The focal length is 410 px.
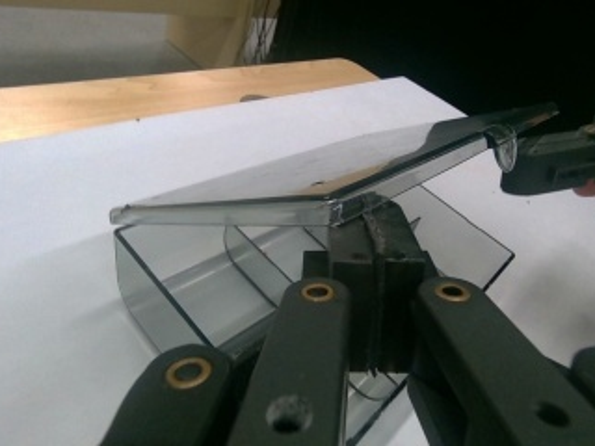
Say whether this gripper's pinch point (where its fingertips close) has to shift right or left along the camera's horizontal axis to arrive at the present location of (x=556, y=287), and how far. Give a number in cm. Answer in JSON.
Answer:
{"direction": "right", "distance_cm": 18.8}

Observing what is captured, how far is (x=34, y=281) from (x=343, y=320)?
18.8 cm

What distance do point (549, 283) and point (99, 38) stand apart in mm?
2181

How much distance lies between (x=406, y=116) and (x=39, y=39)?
6.193 ft

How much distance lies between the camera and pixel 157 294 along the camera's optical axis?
0.170 meters

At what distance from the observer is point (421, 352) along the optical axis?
75 mm

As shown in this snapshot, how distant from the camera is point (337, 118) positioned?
418 mm

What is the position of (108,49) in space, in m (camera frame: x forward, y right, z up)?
(1.874, -0.857, 0.792)

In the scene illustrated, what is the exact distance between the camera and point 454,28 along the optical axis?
89.8 cm

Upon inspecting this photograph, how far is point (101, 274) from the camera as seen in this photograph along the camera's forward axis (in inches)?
8.29

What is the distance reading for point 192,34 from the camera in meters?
1.965

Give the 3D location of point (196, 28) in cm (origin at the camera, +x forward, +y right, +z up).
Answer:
(192.8, -47.7, 91.9)

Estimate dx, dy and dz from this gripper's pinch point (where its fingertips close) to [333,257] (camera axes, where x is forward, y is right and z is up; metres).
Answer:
(-0.029, -0.008, -0.005)

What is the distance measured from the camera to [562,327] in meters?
0.272

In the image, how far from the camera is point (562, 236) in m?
0.366

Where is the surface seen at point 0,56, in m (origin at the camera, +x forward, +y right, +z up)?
(1.575, -1.118, 0.629)

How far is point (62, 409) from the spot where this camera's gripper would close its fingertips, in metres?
0.137

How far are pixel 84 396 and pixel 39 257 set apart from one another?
0.080 meters

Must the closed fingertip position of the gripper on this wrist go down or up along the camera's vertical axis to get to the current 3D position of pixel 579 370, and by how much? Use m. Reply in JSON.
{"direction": "down", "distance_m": 0.019}

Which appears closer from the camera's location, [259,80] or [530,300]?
[530,300]

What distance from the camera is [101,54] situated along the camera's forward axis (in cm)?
181.6

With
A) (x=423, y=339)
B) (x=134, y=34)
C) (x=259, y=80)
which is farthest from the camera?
(x=134, y=34)

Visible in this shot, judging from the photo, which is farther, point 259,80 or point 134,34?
point 134,34

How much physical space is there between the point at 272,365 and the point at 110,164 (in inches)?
10.05

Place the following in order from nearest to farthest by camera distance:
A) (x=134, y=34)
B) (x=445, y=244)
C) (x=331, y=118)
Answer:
1. (x=445, y=244)
2. (x=331, y=118)
3. (x=134, y=34)

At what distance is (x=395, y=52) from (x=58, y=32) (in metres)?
1.608

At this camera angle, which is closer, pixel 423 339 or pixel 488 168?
pixel 423 339
